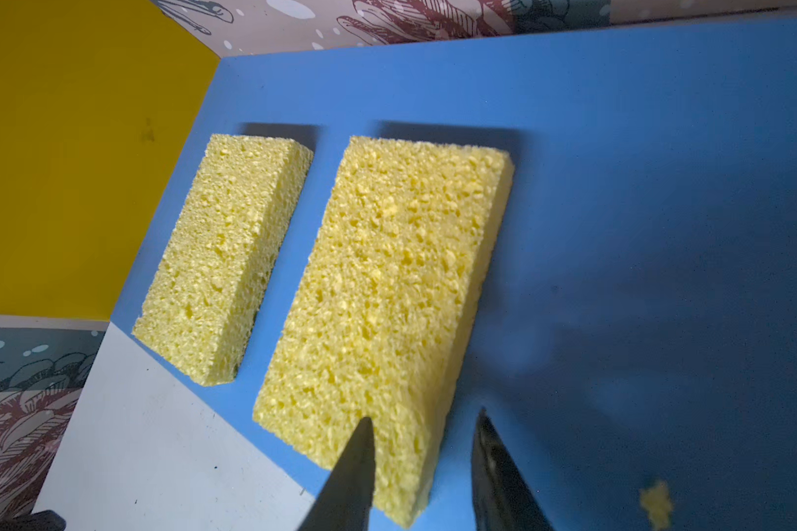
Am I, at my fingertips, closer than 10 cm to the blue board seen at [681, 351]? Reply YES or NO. YES
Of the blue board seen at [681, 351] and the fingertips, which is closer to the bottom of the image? the fingertips
